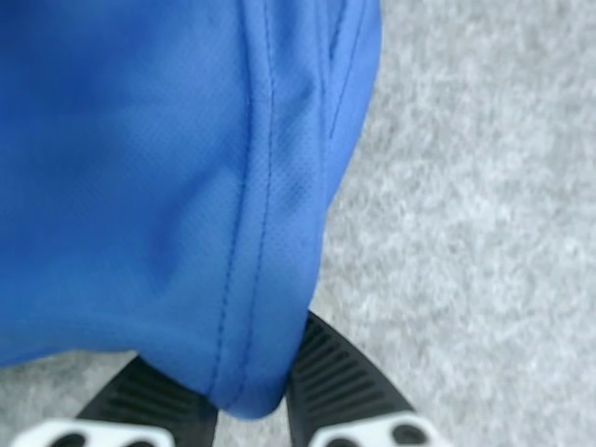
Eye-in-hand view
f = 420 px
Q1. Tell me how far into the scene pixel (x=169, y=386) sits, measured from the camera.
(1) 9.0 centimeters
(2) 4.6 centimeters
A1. 1

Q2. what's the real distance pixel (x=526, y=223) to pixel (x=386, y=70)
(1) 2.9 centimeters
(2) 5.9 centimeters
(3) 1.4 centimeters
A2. 2

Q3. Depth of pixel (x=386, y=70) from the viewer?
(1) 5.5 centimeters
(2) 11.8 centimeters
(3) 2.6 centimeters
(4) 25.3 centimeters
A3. 2

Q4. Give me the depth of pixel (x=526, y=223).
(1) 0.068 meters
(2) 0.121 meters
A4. 2

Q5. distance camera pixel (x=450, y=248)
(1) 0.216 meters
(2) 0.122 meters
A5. 2

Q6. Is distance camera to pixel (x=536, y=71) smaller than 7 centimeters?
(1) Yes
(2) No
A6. 2

